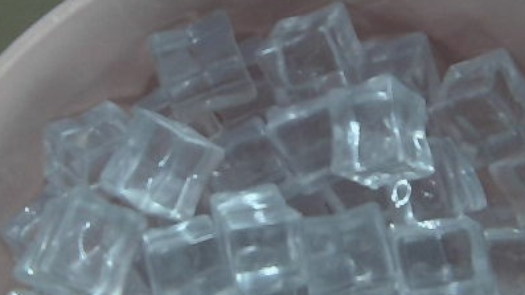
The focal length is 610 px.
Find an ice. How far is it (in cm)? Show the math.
Position in the image: (380, 148)
Edges: (370, 78), (384, 184)
Span in pixels = √((384 − 370)² + (184 − 78)²) = 107 px
Real span ≈ 2.9 cm
Depth = focal length × real span / span in pixels = 610 × 2.9 / 107 = 16.5 cm
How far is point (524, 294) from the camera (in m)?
0.167
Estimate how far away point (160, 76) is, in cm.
16.9
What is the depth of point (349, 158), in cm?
16.0
